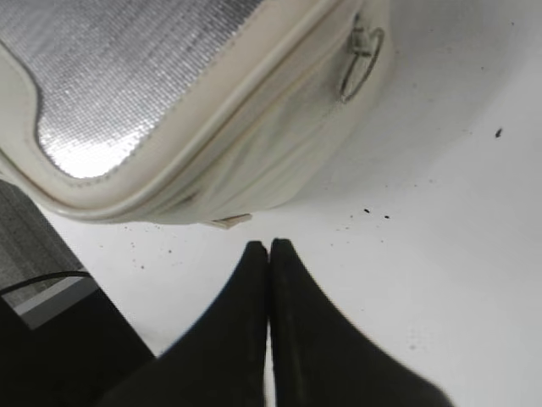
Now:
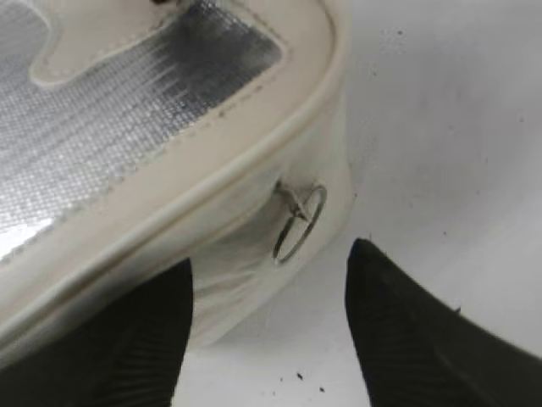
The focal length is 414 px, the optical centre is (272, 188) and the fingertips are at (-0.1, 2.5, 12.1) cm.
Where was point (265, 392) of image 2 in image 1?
[338, 228]
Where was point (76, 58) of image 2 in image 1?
out of view
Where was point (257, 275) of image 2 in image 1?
[327, 123]
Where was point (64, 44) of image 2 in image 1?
out of view
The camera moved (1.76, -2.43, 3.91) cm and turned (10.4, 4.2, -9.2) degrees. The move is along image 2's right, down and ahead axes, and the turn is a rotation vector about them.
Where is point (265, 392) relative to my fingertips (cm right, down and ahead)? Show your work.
Same point in image 1: (338, 228)
Lens distortion: small
With the camera's turn undone = (338, 228) rotated by (-10.4, -4.2, 9.2) degrees = (296, 313)
Disparity in y = 313 - 392 = -79 px
Pixels from centre = 313 - 188 = 125 px
Depth = (focal length * move down - pixels from centre * move ahead) / disparity = (414 * (-2.43) - 125 * 3.91) / (-79) = (-1006.02 - 488.75) / (-79) = -1494.77 / (-79) = 18.9 cm
Right of the camera = (x - centre x) * depth / focal length = (265 - 272) * 18.9 / 414 = -0.3 cm
Down from the camera = (y - centre y) * depth / focal length = (392 - 188) * 18.9 / 414 = 9.3 cm
From the fingertips = (right, down, depth) - fingertips = (-0.3, 9.3, 18.9) - (-0.1, 2.5, 12.1) = (-0.2, 6.8, 6.8) cm
Would closing now pinch that exact spot? no
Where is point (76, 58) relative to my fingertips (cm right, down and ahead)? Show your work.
Same point in image 1: out of view, so can't triangulate
Depth ≈ 11.4 cm
Right of the camera = (x - centre x) * depth / focal length = (76 - 272) * 11.4 / 414 = -5.4 cm
Down from the camera = (y - centre y) * depth / focal length = (58 - 188) * 11.4 / 414 = -3.6 cm
From the fingertips = (right, down, depth) - fingertips = (-5.4, -3.6, 11.4) - (-0.1, 2.5, 12.1) = (-5.3, -6.1, -0.7) cm
Would closing now pinch that exact spot? no
